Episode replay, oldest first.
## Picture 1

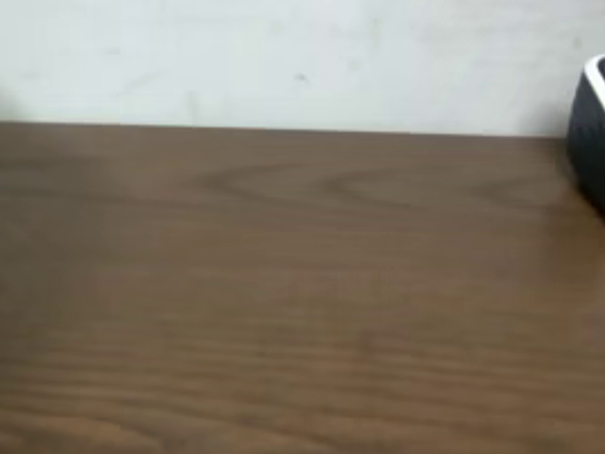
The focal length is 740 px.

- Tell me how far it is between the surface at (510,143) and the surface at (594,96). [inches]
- 4.5 in
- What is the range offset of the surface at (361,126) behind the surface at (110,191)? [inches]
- 4.8 in
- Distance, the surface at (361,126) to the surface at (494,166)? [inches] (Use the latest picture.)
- 4.7 in
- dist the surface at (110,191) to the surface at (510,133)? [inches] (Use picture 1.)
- 13.4 in
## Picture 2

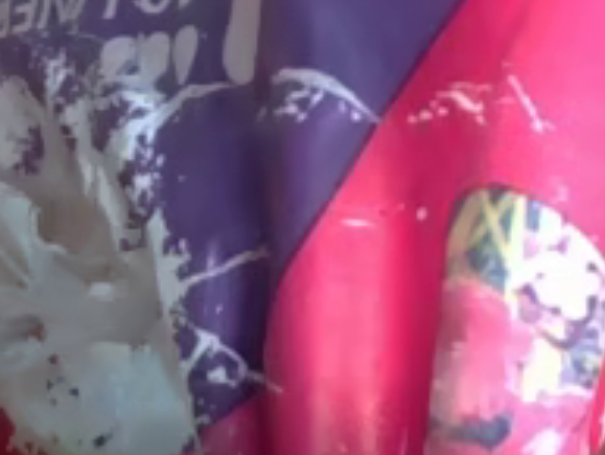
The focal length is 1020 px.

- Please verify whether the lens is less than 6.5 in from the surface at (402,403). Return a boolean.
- true
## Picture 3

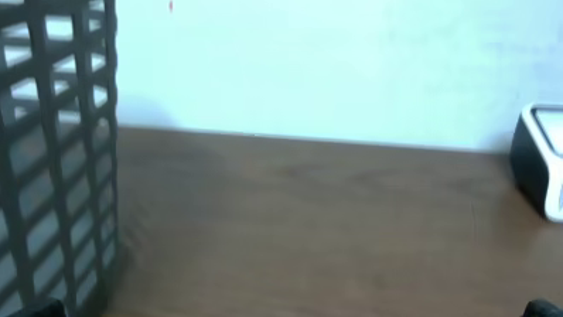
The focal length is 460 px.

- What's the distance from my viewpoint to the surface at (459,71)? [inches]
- 22.7 in
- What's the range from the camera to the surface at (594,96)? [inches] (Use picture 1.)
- 20.0 in
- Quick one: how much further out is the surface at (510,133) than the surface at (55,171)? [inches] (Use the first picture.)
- 4.1 in
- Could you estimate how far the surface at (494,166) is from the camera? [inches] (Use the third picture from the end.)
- 22.7 in
